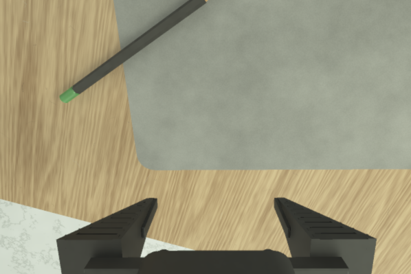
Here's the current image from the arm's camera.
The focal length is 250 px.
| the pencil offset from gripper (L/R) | left by 0.054 m |
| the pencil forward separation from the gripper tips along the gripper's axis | 0.059 m |
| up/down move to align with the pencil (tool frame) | up by 0.086 m |
